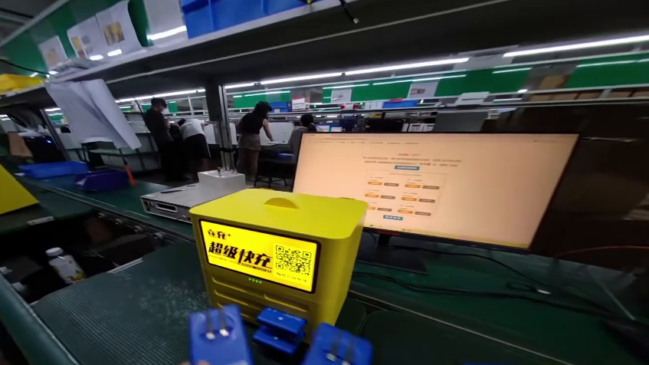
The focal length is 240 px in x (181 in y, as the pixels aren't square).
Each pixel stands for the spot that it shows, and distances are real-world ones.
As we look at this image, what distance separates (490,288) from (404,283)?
0.17 m

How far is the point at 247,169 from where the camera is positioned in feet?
12.56

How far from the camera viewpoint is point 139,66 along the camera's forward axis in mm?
771

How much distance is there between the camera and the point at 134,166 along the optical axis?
3.89m

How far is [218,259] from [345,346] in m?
0.23

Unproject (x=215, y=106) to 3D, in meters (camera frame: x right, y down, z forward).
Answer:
(-0.432, -0.394, 0.984)

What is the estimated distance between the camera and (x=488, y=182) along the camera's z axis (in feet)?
2.06

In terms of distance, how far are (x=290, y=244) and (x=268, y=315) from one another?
173 mm

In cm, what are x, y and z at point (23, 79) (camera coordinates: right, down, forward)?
(-161.7, -75.8, 117.3)

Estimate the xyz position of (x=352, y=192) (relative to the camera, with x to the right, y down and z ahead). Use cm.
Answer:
(6.7, 3.6, 66.6)

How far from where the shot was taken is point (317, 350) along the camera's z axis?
0.24 metres

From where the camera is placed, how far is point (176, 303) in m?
0.40

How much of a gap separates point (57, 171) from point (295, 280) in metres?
2.49

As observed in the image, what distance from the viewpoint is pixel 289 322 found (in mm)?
311

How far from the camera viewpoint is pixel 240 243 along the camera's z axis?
12.21 inches

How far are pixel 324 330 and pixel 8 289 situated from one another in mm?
735

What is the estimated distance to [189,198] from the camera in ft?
2.83
